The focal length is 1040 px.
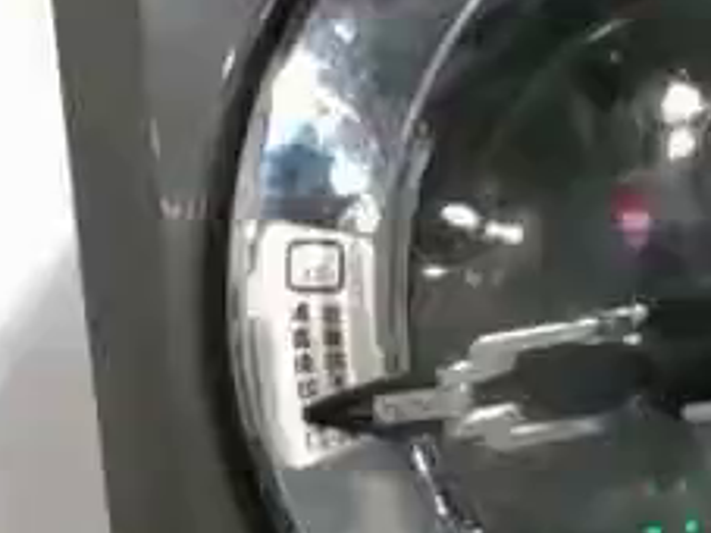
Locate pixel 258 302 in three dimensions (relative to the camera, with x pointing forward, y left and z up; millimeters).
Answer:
(485, 40, -17)

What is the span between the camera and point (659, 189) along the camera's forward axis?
571 mm

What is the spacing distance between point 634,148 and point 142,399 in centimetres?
28.9

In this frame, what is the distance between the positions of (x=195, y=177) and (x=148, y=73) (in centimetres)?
5.2

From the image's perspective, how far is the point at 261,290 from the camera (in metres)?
0.486

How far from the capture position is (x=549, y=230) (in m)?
0.573

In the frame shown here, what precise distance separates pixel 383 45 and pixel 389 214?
77 mm

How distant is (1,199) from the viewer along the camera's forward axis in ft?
4.328

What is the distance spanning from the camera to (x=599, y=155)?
1.887 ft

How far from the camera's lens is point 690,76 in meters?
0.577

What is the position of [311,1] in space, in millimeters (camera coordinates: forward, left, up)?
(488, 16, 117)

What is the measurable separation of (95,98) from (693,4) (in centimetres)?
31.6

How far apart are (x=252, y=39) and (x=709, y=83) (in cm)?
25.3

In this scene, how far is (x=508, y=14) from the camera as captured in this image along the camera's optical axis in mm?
529

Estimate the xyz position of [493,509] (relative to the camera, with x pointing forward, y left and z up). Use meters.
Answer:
(0.562, -0.075, -0.133)

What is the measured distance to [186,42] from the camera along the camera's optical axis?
514 millimetres

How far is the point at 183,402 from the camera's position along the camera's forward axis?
0.505m

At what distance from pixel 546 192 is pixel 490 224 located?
0.037m
